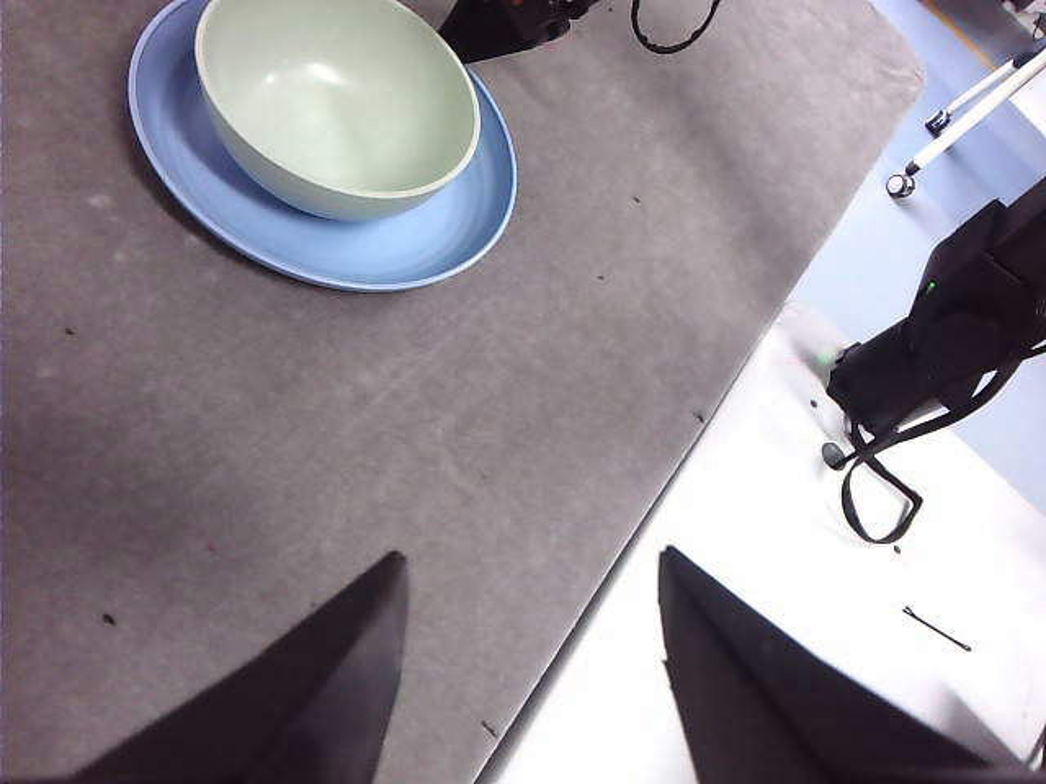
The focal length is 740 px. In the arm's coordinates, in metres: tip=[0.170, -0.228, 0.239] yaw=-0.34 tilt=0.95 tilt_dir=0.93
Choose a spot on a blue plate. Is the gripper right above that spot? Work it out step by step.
Blue plate: at (422, 245)
Where the gripper would land: (329, 728)
Error right in the picture ≈ 0.014 m
Error up in the picture ≈ 0.242 m
Picture right, in the arm's axes = (cos(yaw), sin(yaw)) = (cos(-0.34), sin(-0.34)) = (0.943, -0.333)
Picture up, in the arm's axes = (-sin(yaw), cos(yaw)) = (0.333, 0.943)
Move = error right * picture right + error up * picture up = 0.014 * (0.943, -0.333) + 0.242 * (0.333, 0.943) = (0.094, 0.224) m
Target = tip + move = (0.170, -0.228) + (0.094, 0.224) = (0.264, -0.004) m
Length of the move = sqrt(0.094^2 + 0.224^2) = 0.243 m
Lined up (within 0.02 m)? 0.243 >= 0.02, so no
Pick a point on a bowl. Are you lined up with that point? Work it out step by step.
Bowl: at (344, 102)
Where the gripper would land: (329, 728)
Error right in the picture ≈ -0.039 m (measured in the arm's xy plane; from this camera angle, the point appears right of the landing spot)
Error up in the picture ≈ 0.327 m
Picture right, in the arm's axes = (cos(yaw), sin(yaw)) = (cos(-0.34), sin(-0.34)) = (0.943, -0.333)
Picture up, in the arm's axes = (-sin(yaw), cos(yaw)) = (0.333, 0.943)
Move = error right * picture right + error up * picture up = -0.039 * (0.943, -0.333) + 0.327 * (0.333, 0.943) = (0.072, 0.321) m
Target = tip + move = (0.170, -0.228) + (0.072, 0.321) = (0.242, 0.093) m
Length of the move = sqrt(0.072^2 + 0.321^2) = 0.329 m
Lined up (within 0.02 m)? 0.329 >= 0.02, so no
